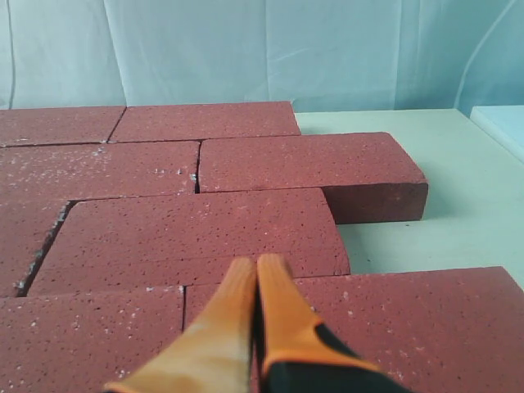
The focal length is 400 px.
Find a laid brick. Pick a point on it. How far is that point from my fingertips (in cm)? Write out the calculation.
Where the fingertips would meet: at (258, 286), depth ≈ 12.0 cm
Laid brick: at (159, 241), depth ≈ 33.9 cm
Ahead = object depth - fingertip depth = 33.9 - 12.0 = 21.9 cm
Right of the fingertips ≈ -8.4 cm
Down from the fingertips ≈ 2.0 cm
Total distance = sqrt(ahead^2 + right^2 + down^2) = sqrt(21.9^2 + (-8.4)^2 + 2.0^2) = 23.5 cm
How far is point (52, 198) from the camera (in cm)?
39.3
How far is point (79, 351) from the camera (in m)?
0.248
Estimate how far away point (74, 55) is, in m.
0.682
